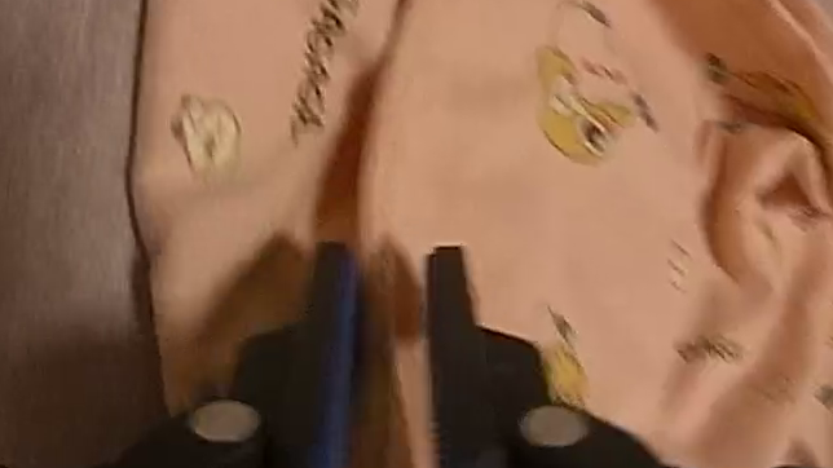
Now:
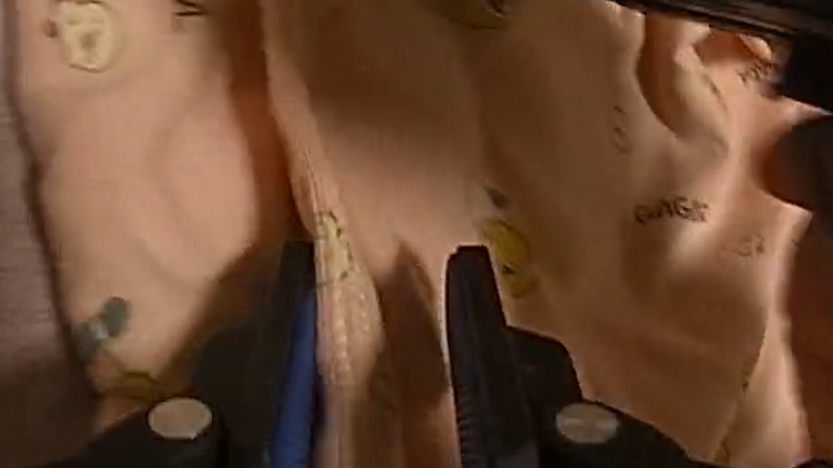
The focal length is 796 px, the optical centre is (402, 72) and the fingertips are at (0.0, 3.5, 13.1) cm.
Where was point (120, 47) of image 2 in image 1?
[239, 151]
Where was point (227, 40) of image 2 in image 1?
[337, 152]
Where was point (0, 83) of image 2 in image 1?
[120, 170]
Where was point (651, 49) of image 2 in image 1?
[718, 193]
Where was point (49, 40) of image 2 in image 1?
[173, 137]
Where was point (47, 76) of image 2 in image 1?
[166, 172]
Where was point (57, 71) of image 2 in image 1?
[177, 168]
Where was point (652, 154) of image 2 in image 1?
[703, 293]
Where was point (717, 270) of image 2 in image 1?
[744, 412]
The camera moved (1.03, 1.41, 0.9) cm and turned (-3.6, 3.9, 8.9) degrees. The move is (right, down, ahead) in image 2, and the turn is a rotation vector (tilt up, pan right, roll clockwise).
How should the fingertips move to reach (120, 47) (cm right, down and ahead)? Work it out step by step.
In image 1: (239, 151)
Lens distortion: small
Corrected for the turn = (239, 151) rotated by (3.6, -3.9, -8.9) degrees = (193, 130)
Shift in y = 130 − 47 = 83 px
Pixels from centre = 130 − 72 = 58 px
Depth = (focal length × move down − pixels from centre × move ahead) / shift = (796 × 1.41 − 58 × 0.9) / 83 = (1122.36 − 52.2) / 83 = 1070.16 / 83 = 12.9 cm
Right of the camera ≈ -4.8 cm
Down from the camera ≈ -0.4 cm
From the fingertips = (right, down, depth) − fingertips = (-4.8, -0.4, 12.9) − (0.0, 3.5, 13.1) = (-4.8, -3.9, -0.2) cm
Between the fingers? no
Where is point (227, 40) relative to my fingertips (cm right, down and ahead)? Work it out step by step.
In image 1: (337, 152)
Lens distortion: small
Corrected for the turn = (337, 152) rotated by (3.6, -3.9, -8.9) degrees = (292, 116)
Shift in y = 116 − 40 = 76 px
Pixels from centre = 116 − 72 = 44 px
Depth = (focal length × move down − pixels from centre × move ahead) / shift = (796 × 1.41 − 44 × 0.9) / 76 = (1122.36 − 39.6) / 76 = 1082.76 / 76 = 14.2 cm
Right of the camera = (x − centre x) × depth / focal length = (227 − 402) × 14.2 / 796 = -3.1 cm
Down from the camera = (y − centre y) × depth / focal length = (40 − 72) × 14.2 / 796 = -0.6 cm
From the fingertips = (right, down, depth) − fingertips = (-3.1, -0.6, 14.2) − (0.0, 3.5, 13.1) = (-3.1, -4.1, 1.1) cm
Between the fingers? no
